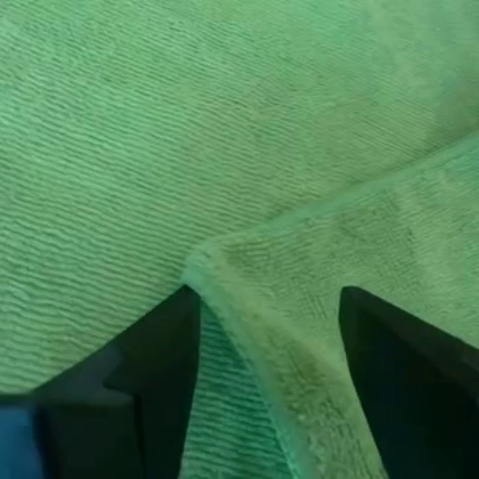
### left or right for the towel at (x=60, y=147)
Left.

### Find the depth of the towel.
4.9 inches.

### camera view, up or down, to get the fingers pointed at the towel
Up.

